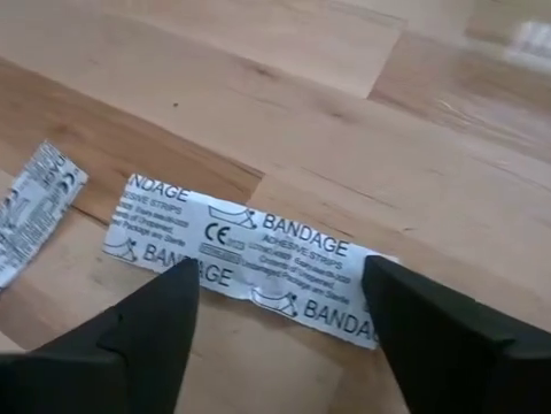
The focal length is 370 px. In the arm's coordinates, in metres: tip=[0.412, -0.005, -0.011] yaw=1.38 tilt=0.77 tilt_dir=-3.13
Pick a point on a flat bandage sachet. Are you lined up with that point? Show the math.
Flat bandage sachet: at (246, 259)
Going straight down, the gripper lands at: (289, 272)
Gap right in the image ≈ -0.013 m
Gap up in the image ≈ 0.005 m
Image right, in the arm's axes = (cos(yaw), sin(yaw)) = (cos(1.38), sin(1.38)) = (0.190, 0.982)
Image up, in the arm's axes = (-sin(yaw), cos(yaw)) = (-0.982, 0.190)
Move = gap right × image right + gap up × image up = -0.013 × (0.190, 0.982) + 0.005 × (-0.982, 0.190) = (-0.007, -0.012) m
Goal = tip + move = (0.412, -0.005) + (-0.007, -0.012) = (0.405, -0.017) m
Length of the move = √((-0.007)² + (-0.012)²) = 0.014 m
Lined up (within 0.02 m)? 0.014 < 0.02, so yes
